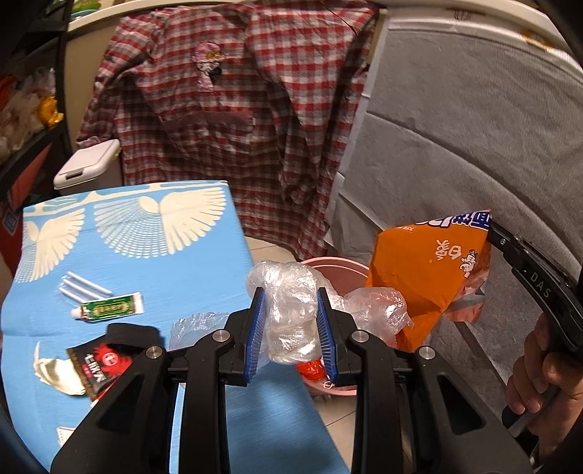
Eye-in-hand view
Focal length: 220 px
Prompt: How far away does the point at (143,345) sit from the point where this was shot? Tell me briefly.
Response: Close to 16.7 centimeters.

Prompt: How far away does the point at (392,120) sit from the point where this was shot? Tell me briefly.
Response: Close to 33.1 centimeters.

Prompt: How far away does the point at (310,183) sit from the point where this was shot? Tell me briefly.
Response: Close to 55.7 centimeters.

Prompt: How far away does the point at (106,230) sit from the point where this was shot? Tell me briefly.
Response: Close to 29.0 centimeters.

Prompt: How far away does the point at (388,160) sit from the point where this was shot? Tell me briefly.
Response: Close to 36.0 centimeters.

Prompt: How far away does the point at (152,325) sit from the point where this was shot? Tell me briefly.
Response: Close to 21.4 centimeters.

